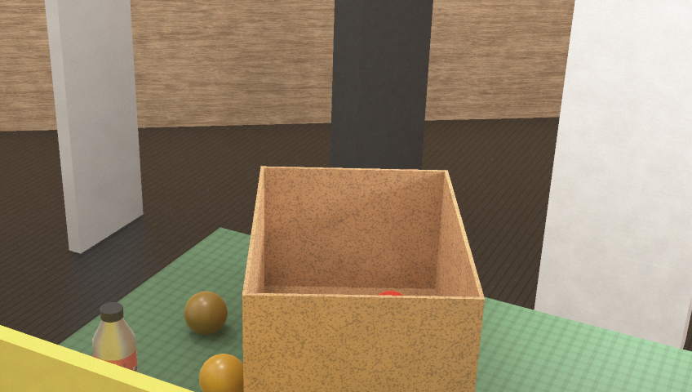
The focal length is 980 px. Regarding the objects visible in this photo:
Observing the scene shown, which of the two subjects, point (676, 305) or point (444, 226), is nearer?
point (444, 226)

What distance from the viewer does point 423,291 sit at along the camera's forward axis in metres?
1.657

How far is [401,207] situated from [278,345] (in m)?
0.435

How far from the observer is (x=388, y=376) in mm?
1263

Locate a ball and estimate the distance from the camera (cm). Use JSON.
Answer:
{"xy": [206, 313], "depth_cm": 148.3}

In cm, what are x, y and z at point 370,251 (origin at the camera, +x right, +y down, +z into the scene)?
(4.1, 9.3, 163.3)

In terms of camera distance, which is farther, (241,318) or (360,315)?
(241,318)

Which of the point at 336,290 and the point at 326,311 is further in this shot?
the point at 336,290

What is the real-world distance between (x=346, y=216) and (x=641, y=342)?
0.508 meters

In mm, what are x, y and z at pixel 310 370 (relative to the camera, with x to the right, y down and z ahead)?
(-45, 223, 1256)

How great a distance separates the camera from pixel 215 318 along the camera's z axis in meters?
1.488

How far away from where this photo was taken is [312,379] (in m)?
1.262

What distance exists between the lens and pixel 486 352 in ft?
4.929

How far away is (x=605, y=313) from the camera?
2.707 m

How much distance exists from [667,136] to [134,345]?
5.295 ft

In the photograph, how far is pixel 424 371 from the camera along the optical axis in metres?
1.261

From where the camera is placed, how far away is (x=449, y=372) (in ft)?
4.142

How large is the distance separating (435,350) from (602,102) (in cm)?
142.3
